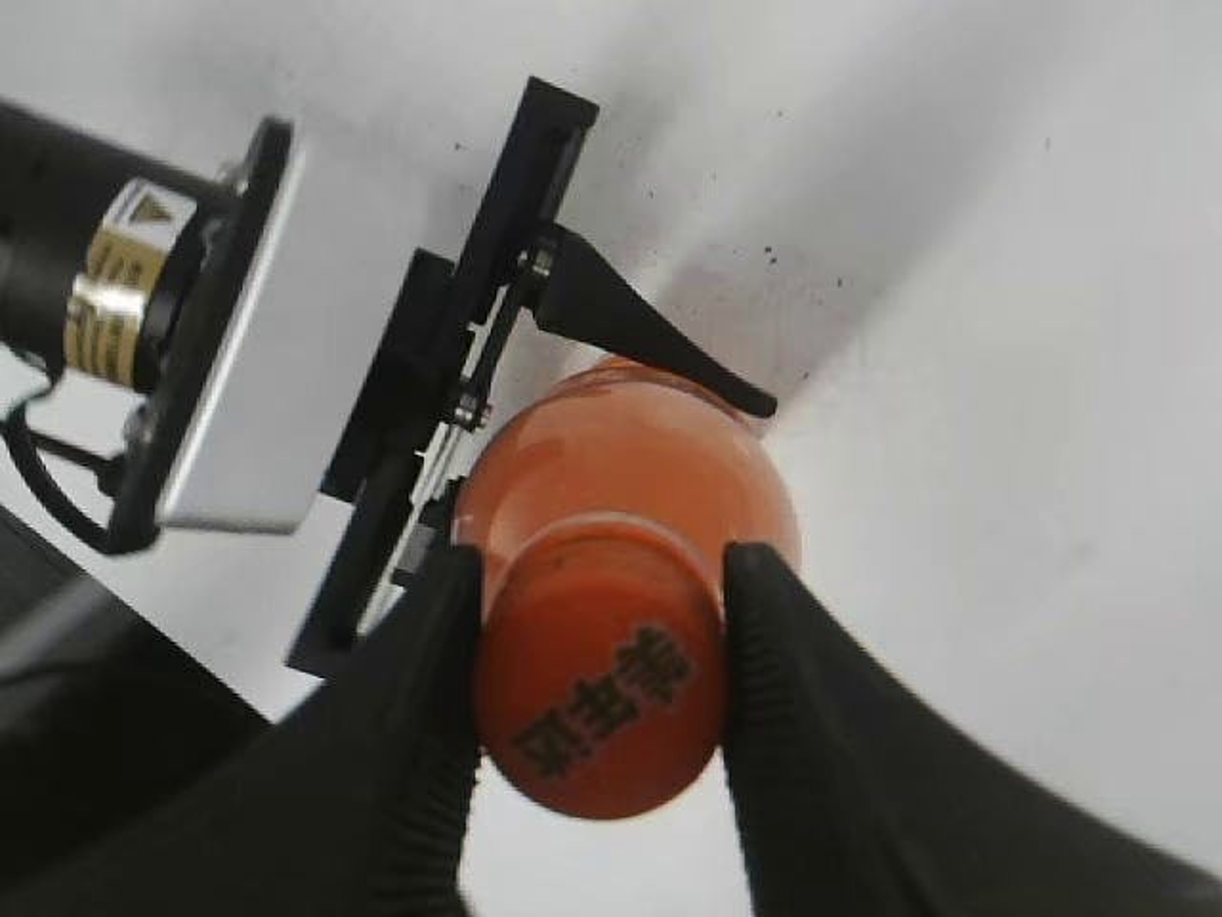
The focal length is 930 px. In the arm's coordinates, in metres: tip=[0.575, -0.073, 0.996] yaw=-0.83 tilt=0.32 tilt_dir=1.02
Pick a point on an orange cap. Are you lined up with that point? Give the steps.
Orange cap: at (602, 692)
Going straight down, the gripper lands at: (606, 619)
Gap right in the image: about 0.001 m
Gap up in the image: about -0.002 m
Image right, in the arm's axes = (cos(yaw), sin(yaw)) = (cos(-0.83), sin(-0.83)) = (0.675, -0.738)
Image up, in the arm's axes = (-sin(yaw), cos(yaw)) = (0.738, 0.675)
Move = gap right * image right + gap up * image up = 0.001 * (0.675, -0.738) + (-0.002) * (0.738, 0.675) = (-0.001, -0.002) m
Goal = tip + move = (0.575, -0.073) + (-0.001, -0.002) = (0.574, -0.075) m
Distance to move = sqrt((-0.001)^2 + (-0.002)^2) = 0.002 m
Lined up (within 0.02 m)? 0.002 < 0.02, so yes
